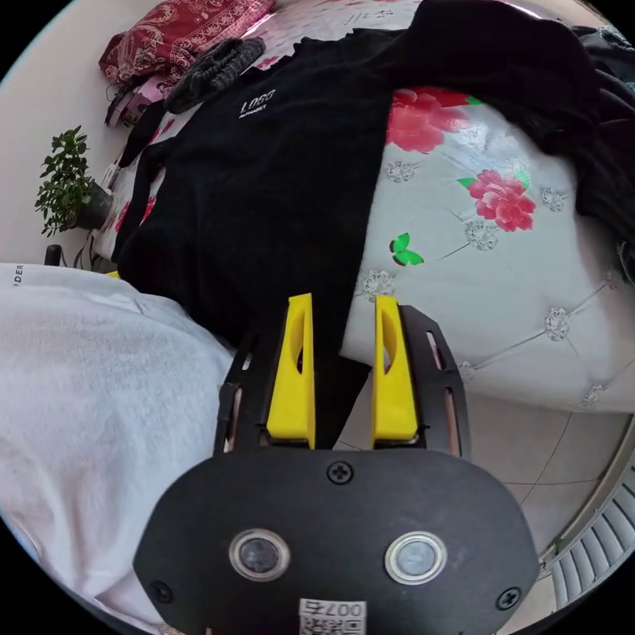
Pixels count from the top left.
the spot at pixel (213, 175) farther than the spot at pixel (412, 239) by	157 mm
camera depth of the spot at pixel (429, 222)	225 mm
the spot at pixel (280, 253) range from camera	299 mm
depth of the spot at pixel (350, 202)	265 mm
d(the spot at pixel (299, 280), the spot at pixel (213, 175))	345 mm
the spot at pixel (299, 280) or the spot at pixel (299, 480) in front	the spot at pixel (299, 480)
